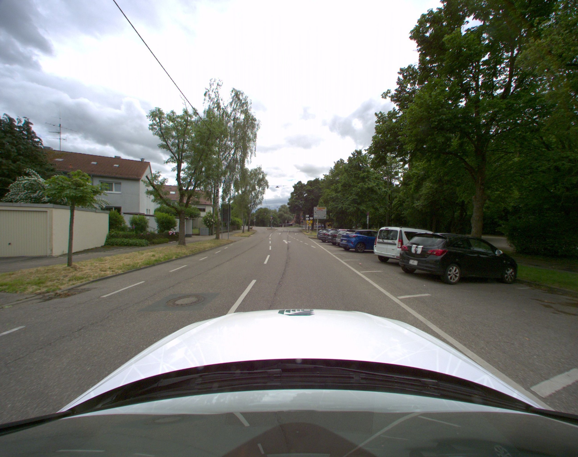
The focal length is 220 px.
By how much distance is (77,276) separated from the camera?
676 cm

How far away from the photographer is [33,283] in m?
5.94

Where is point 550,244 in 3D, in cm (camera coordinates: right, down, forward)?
(1384, 89, 1163)

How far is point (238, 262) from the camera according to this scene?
9.90 metres

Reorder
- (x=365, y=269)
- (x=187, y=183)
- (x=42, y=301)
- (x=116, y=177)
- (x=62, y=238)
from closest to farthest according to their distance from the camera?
1. (x=42, y=301)
2. (x=365, y=269)
3. (x=62, y=238)
4. (x=187, y=183)
5. (x=116, y=177)

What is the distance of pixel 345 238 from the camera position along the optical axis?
560 inches

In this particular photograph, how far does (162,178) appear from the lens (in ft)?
44.8

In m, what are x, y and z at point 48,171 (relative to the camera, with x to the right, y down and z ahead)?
(-21.79, -4.86, 19.26)

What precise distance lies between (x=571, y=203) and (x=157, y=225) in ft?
97.2

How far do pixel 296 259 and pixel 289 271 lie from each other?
2.83 meters

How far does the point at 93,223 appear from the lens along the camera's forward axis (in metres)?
13.7

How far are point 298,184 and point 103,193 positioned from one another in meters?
52.2

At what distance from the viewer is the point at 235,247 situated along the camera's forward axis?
18.0 metres

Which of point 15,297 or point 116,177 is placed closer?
point 15,297

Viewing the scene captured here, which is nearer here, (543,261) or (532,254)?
(543,261)

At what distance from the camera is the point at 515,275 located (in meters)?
7.17

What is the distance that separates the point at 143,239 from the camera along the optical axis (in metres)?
16.4

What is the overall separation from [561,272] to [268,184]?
143ft

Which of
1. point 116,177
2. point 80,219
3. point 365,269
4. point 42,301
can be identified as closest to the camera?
point 42,301

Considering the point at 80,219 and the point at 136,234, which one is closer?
the point at 80,219

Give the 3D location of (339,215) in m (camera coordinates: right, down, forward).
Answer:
(6.56, -1.61, 30.44)

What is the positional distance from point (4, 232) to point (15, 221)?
0.65 meters

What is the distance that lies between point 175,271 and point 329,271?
5797 millimetres
